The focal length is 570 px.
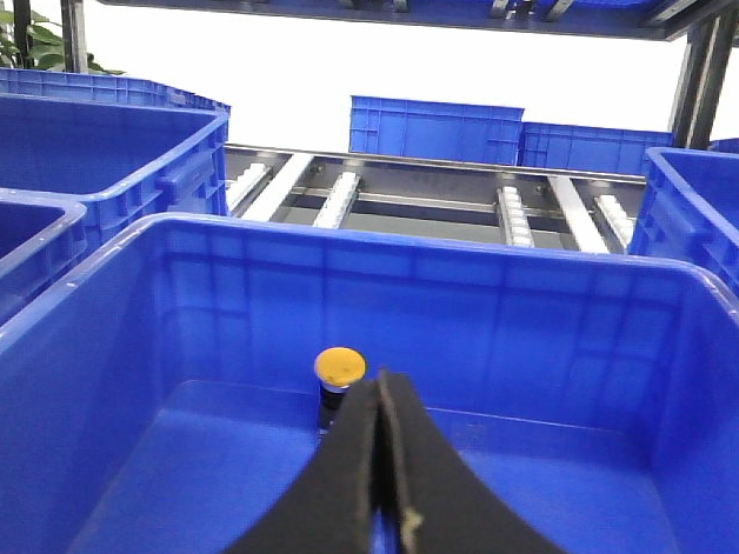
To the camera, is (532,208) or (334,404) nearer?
(334,404)

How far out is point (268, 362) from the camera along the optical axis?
497 millimetres

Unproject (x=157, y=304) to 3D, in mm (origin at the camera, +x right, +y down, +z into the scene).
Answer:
(-168, 21, 460)

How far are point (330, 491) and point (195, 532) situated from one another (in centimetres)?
35.1

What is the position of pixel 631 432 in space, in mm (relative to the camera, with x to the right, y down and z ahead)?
(209, 124, 465)

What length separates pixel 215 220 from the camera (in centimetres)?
44.4

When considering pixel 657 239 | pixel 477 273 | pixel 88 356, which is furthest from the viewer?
pixel 657 239

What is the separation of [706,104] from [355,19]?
0.841 metres

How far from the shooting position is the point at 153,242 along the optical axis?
442mm

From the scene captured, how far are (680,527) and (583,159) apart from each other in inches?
42.52

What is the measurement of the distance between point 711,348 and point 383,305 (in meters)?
0.224

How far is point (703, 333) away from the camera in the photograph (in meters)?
0.382

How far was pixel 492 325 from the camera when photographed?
0.444m

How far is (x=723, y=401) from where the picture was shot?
13.92 inches

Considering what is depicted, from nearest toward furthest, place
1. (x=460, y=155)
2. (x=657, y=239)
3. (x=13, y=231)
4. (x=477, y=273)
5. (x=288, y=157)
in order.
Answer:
(x=477, y=273)
(x=13, y=231)
(x=657, y=239)
(x=288, y=157)
(x=460, y=155)

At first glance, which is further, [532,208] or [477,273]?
[532,208]

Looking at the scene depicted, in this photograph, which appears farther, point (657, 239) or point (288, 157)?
point (288, 157)

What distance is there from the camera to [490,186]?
101.5cm

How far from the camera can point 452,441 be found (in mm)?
459

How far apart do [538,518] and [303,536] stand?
0.380m

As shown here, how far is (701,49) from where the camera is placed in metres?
1.267

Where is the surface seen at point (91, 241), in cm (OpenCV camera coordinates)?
(-23.1, -3.0, 48.5)

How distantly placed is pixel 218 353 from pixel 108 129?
1.276ft
